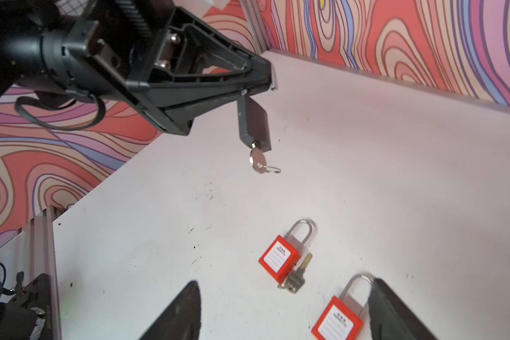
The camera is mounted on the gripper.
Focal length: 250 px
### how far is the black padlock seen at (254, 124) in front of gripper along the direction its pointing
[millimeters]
94 mm

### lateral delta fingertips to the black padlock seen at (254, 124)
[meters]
left: 0.016 m

